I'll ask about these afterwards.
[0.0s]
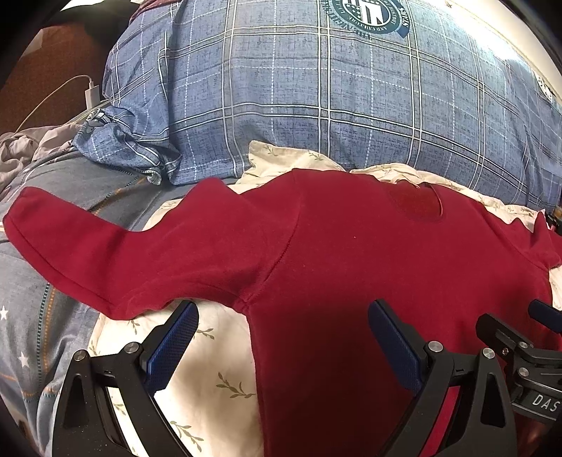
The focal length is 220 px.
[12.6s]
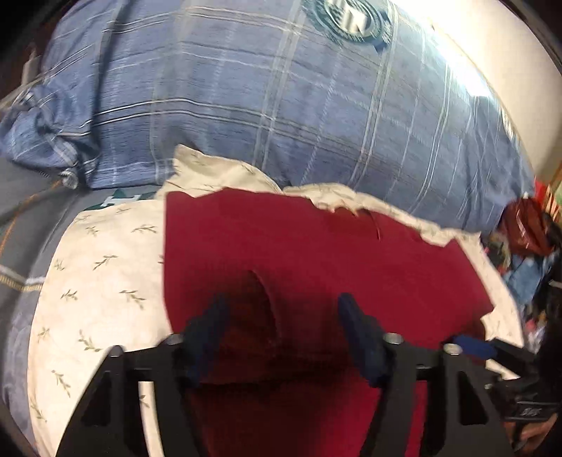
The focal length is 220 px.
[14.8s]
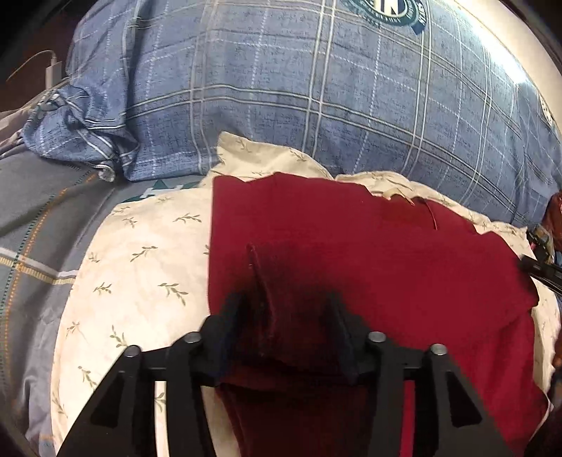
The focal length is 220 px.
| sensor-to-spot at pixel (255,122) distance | 23.2 cm |
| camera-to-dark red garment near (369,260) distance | 14.7 cm |
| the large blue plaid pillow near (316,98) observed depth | 22.0 cm |
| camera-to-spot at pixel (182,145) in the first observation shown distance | 32.3 cm |
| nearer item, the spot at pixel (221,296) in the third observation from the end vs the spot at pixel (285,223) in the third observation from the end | the spot at pixel (221,296) in the third observation from the end |
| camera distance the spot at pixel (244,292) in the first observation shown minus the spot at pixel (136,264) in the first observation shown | -2.7 cm |
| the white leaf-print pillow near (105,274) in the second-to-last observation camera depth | 13.6 cm |
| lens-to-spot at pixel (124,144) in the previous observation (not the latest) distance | 21.7 cm |
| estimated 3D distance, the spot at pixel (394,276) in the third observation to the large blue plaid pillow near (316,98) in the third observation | 21.6 cm |
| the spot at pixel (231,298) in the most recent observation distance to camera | 9.8 cm |
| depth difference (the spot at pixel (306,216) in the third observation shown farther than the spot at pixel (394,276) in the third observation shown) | 2.4 cm |
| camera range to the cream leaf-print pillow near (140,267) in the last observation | 14.7 cm |
